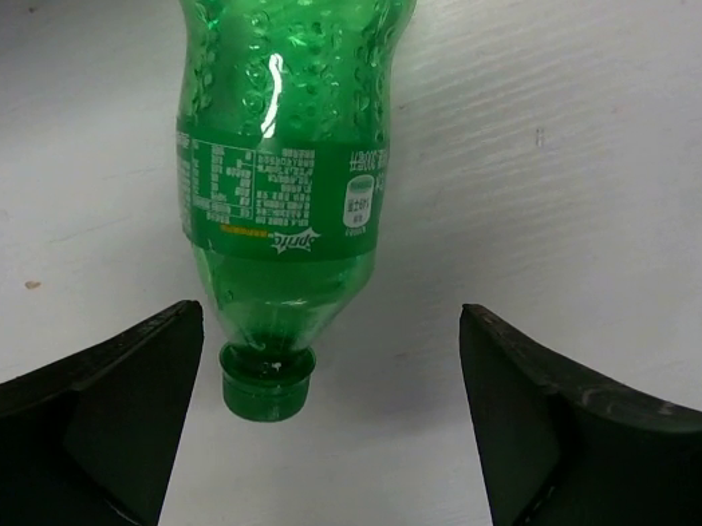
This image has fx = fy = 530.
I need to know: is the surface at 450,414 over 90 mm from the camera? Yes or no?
Yes

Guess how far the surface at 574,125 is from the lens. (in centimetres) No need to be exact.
18 cm

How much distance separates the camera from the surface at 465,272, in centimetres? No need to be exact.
20 cm

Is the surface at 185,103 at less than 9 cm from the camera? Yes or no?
No

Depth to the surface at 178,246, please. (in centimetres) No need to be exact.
20 cm

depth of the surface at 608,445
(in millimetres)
62 mm

